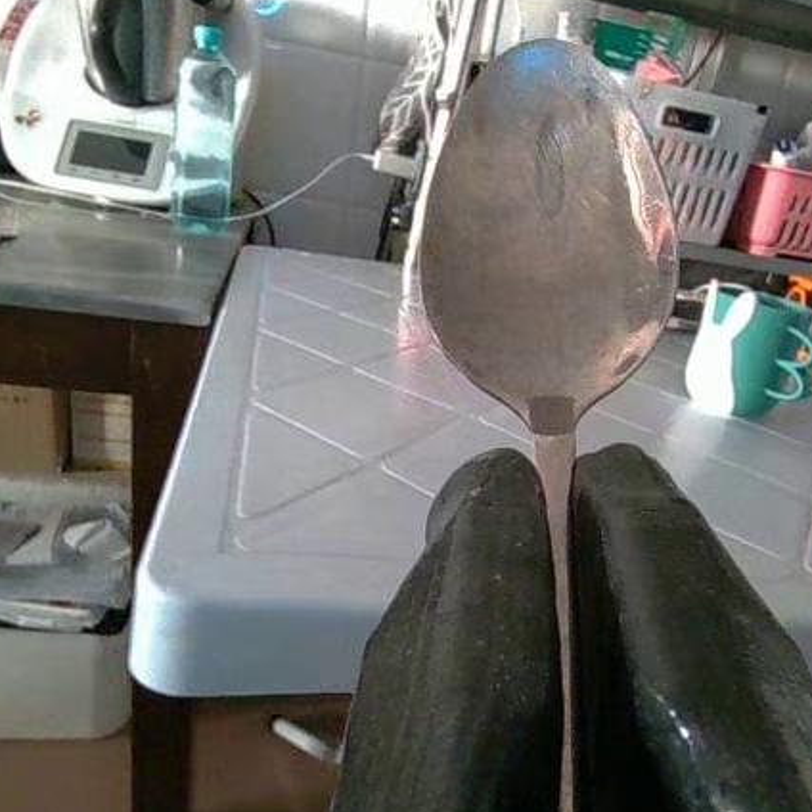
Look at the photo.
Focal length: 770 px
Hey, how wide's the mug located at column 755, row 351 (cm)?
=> 9.0 cm
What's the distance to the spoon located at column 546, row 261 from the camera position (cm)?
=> 11.9 cm
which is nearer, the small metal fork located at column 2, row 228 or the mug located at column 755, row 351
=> The mug
